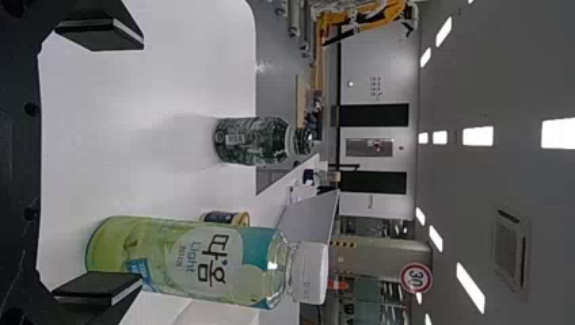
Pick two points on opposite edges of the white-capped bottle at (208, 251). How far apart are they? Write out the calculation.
Actual size: about 5.1 cm
Edges: (204, 298), (211, 223)
Size in pixels = sqrt((211 - 204)^2 + (298 - 223)^2) = 75 px
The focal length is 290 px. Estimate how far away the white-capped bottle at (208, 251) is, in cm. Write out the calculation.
Depth = focal length * actual size / size in pixels = 290 * 5.1 / 75 = 19.7 cm
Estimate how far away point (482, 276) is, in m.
4.163
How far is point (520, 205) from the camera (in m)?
3.289
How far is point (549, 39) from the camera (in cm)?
284.7
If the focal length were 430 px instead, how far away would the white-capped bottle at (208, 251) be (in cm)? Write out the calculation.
Depth = focal length * actual size / size in pixels = 430 * 5.1 / 75 = 29.2 cm
